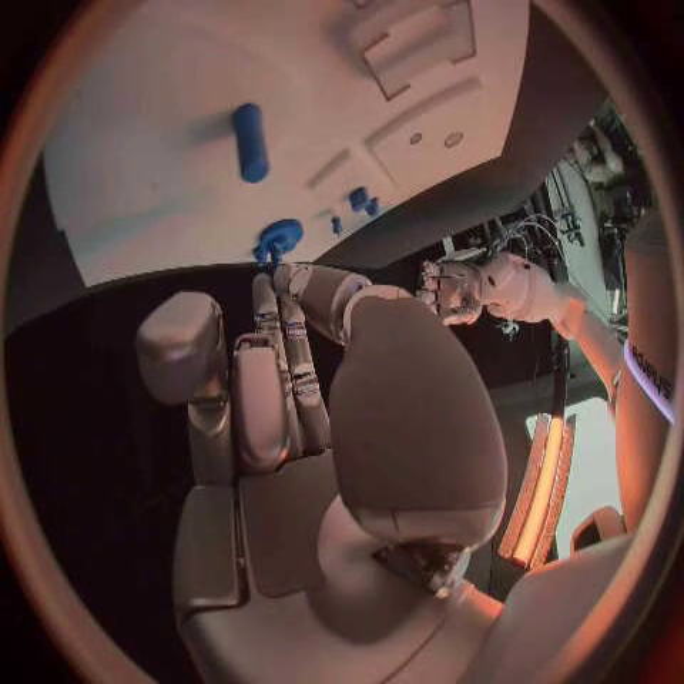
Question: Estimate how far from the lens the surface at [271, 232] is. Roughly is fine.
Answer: 22 cm.

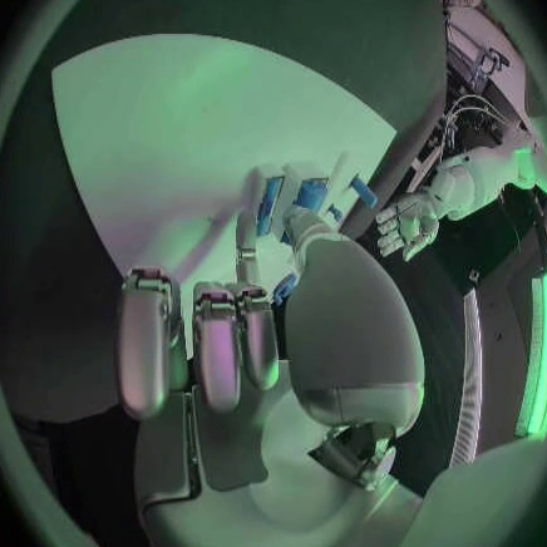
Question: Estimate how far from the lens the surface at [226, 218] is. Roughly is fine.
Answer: 13 cm.

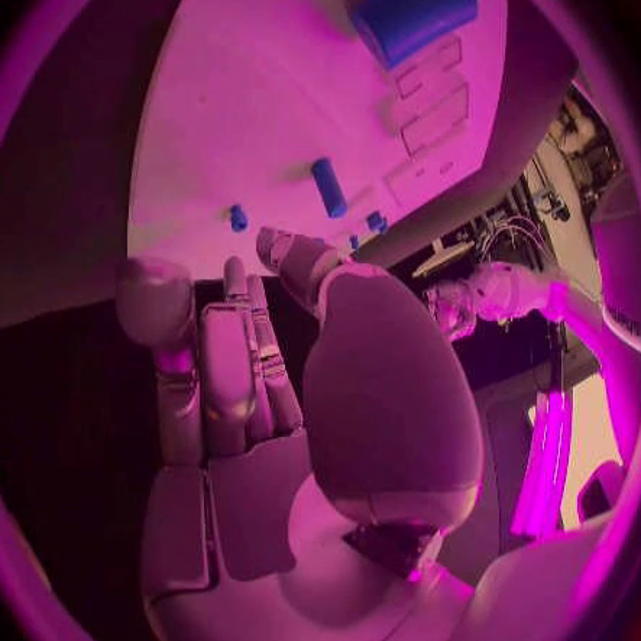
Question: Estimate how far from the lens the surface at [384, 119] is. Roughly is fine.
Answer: 13 cm.

